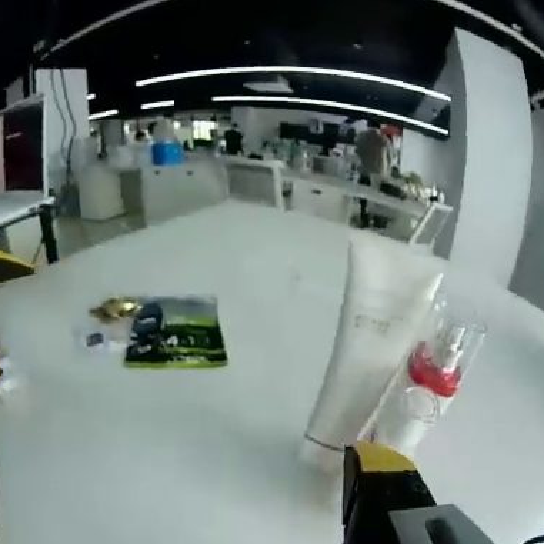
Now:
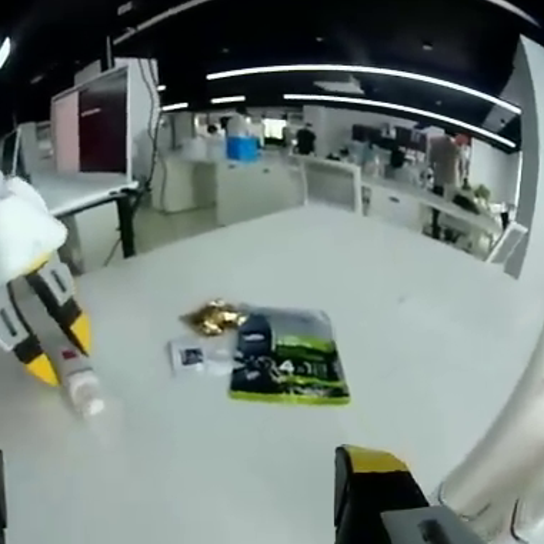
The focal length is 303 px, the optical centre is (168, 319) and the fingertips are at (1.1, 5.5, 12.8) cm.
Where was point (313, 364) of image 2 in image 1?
[196, 337]
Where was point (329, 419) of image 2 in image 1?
[209, 379]
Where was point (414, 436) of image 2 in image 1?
[284, 386]
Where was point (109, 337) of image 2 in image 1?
[26, 330]
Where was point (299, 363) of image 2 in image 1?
[183, 337]
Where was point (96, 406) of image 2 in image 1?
[10, 384]
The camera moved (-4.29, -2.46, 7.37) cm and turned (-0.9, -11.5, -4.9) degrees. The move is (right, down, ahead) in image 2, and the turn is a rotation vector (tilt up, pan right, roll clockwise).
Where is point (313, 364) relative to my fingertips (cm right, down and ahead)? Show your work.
Match in image 1: (196, 337)
Lens distortion: too large to triangulate
Estimated depth ≈ 28.5 cm
Right of the camera ≈ 14.9 cm
Down from the camera ≈ 4.7 cm
From the fingertips = (right, down, depth) - fingertips = (14.9, 4.7, 28.5) - (1.1, 5.5, 12.8) = (13.8, -0.8, 15.7) cm
Between the fingers? no
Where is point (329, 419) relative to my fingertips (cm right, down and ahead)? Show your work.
Match in image 1: (209, 379)
Lens distortion: too large to triangulate
Estimated depth ≈ 23.1 cm
Right of the camera ≈ 14.2 cm
Down from the camera ≈ 8.8 cm
From the fingertips = (right, down, depth) - fingertips = (14.2, 8.8, 23.1) - (1.1, 5.5, 12.8) = (13.1, 3.3, 10.3) cm
Between the fingers? no
